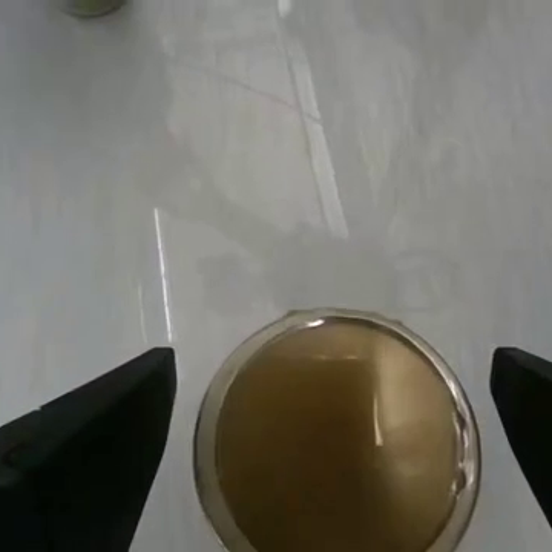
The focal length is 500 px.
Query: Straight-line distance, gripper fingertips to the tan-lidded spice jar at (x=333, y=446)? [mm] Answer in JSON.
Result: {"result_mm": 18}
